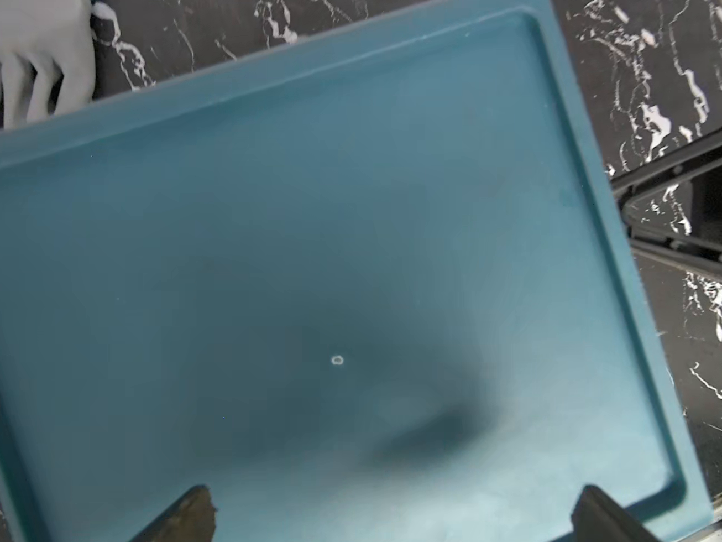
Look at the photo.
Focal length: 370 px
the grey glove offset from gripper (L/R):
29 cm to the left
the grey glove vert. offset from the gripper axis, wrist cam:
15 cm up
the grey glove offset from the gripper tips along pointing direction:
29 cm
